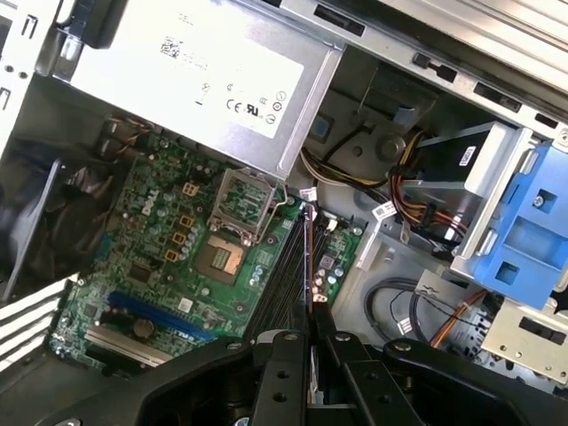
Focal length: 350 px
What is the depth value of point (443, 62) (inches)? -> 7.1
What is the depth value of point (92, 372) (inches)? -> 13.9
What is the depth value of point (169, 253) (inches)? -> 13.4
What is the depth value of point (255, 149) (inches)? -> 7.6
What is the depth value of point (437, 314) (inches)? -> 14.3
What is the depth value of point (486, 161) (inches)? -> 7.6
depth from camera for point (248, 81)
Measure in inches. -> 7.4
